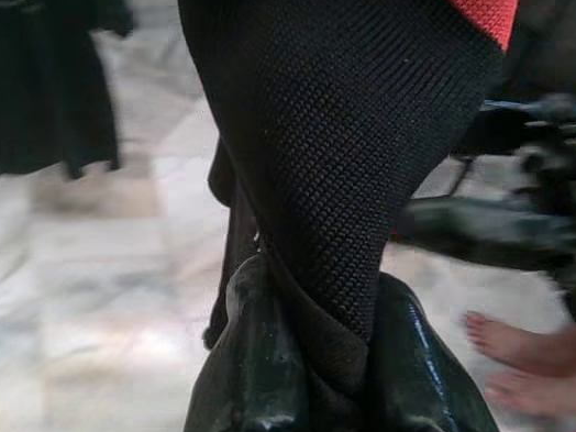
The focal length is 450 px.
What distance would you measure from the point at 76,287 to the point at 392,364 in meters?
1.061

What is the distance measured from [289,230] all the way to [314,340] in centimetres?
1.6

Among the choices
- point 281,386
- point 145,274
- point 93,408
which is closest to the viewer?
point 281,386

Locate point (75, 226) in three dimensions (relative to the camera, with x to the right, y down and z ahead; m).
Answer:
(-0.528, 0.028, 1.101)

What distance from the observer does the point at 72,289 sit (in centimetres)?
98.5

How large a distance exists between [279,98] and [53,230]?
3.863 feet

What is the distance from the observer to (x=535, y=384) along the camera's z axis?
93.7cm

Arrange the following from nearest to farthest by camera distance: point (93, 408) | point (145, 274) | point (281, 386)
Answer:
point (281, 386) < point (93, 408) < point (145, 274)

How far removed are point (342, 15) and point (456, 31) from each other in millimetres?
17

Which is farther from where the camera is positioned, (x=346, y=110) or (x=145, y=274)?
(x=145, y=274)

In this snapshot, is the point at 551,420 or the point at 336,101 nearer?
the point at 336,101

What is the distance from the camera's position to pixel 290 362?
0.195 feet

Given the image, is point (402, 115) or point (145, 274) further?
point (145, 274)

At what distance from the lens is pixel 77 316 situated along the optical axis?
94.8 cm

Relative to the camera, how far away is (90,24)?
781 mm

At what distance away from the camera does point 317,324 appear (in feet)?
0.203

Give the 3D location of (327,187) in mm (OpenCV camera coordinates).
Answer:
(5, -4, 61)

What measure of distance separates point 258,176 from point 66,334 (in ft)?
3.289

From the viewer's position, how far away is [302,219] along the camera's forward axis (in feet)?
0.201

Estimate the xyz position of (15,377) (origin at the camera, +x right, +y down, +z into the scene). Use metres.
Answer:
(-0.538, 0.319, 0.859)

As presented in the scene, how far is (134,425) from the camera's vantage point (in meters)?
0.818

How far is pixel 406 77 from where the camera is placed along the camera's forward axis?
0.213 ft
